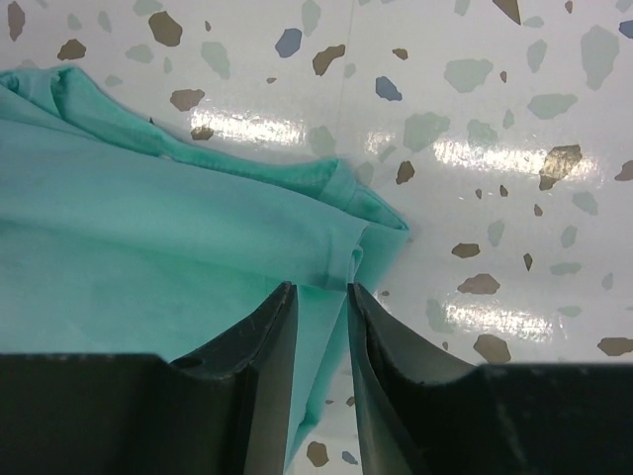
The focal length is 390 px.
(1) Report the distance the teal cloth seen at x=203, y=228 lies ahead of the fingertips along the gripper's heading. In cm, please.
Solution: 2.9
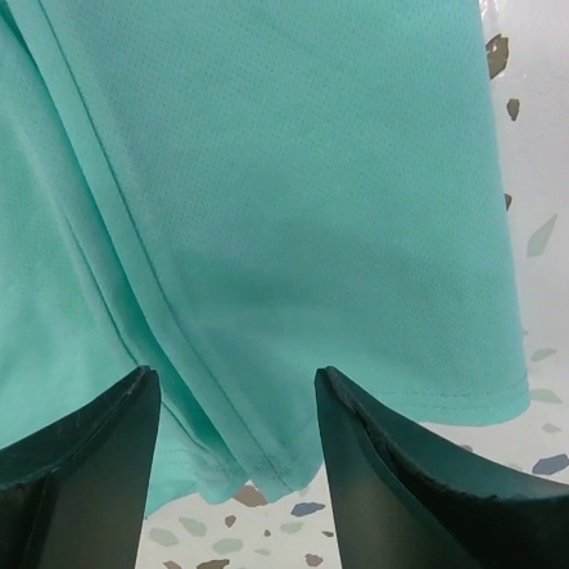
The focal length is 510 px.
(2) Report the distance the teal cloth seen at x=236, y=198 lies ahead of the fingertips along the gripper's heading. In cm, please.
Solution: 5.0
